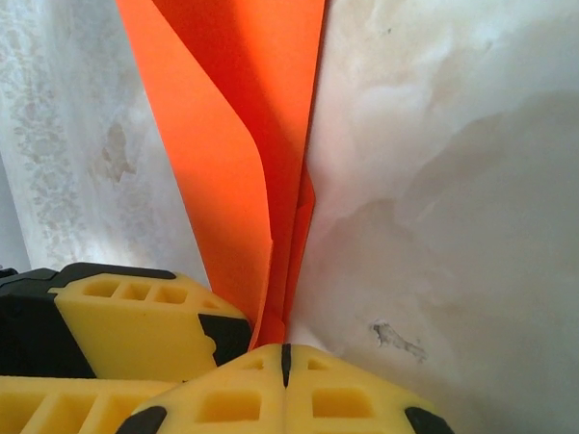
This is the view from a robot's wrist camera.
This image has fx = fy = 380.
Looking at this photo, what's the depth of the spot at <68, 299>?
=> about 11.6 cm
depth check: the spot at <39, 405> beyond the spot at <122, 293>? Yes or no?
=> no
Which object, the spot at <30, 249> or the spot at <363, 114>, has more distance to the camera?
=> the spot at <30, 249>
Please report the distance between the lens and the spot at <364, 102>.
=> about 7.6 cm
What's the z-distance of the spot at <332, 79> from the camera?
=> about 8.1 cm
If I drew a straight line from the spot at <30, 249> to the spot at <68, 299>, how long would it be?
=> about 53.6 cm
